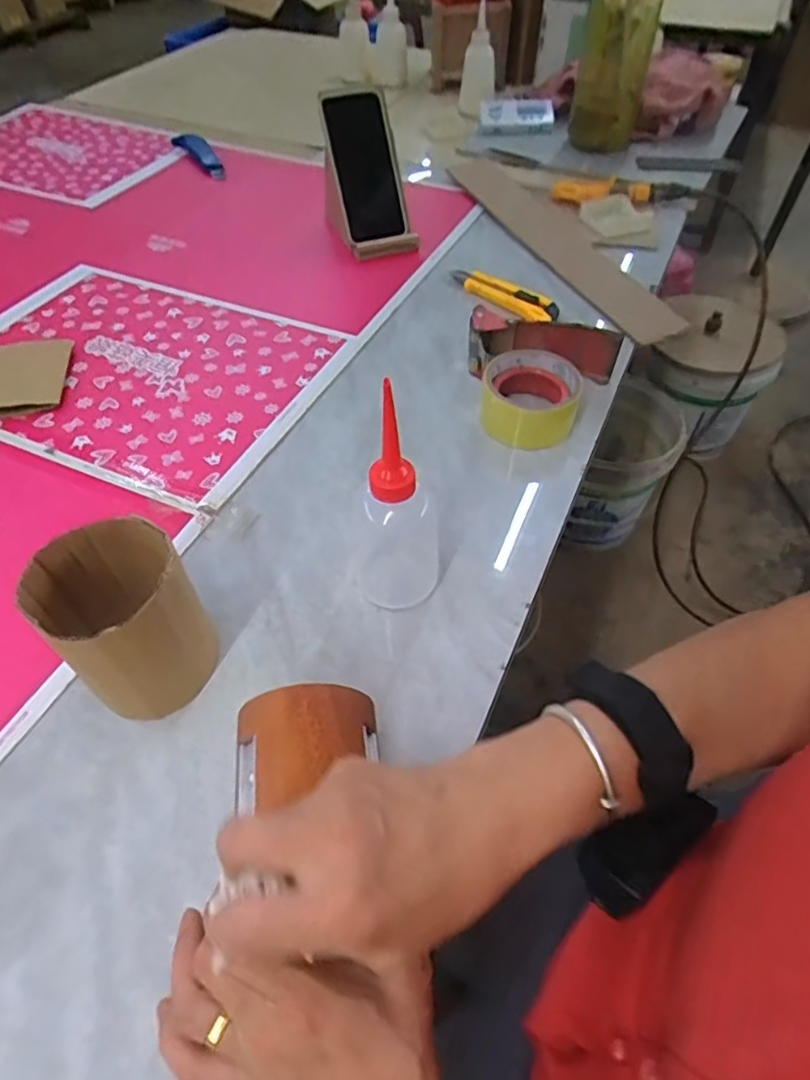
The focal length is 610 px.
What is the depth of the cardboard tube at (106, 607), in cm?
38.7
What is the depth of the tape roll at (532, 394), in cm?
57.6
